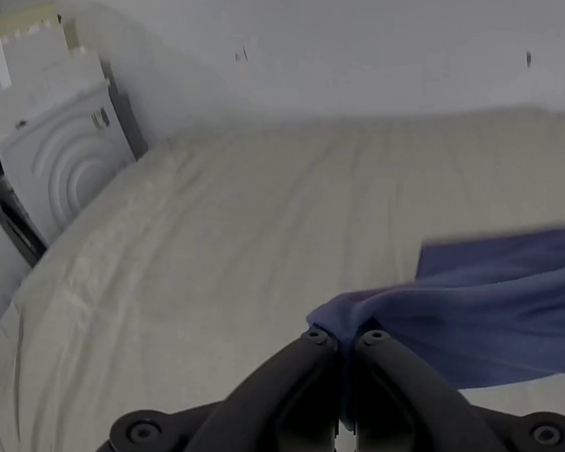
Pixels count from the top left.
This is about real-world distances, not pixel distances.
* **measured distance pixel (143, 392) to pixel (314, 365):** 34 cm
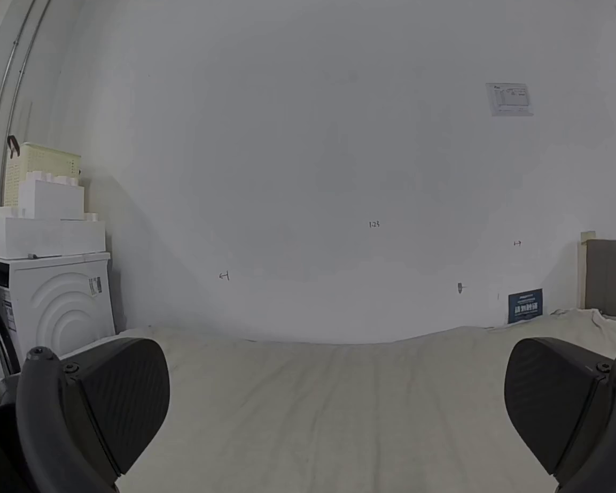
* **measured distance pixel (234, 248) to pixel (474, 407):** 104 cm
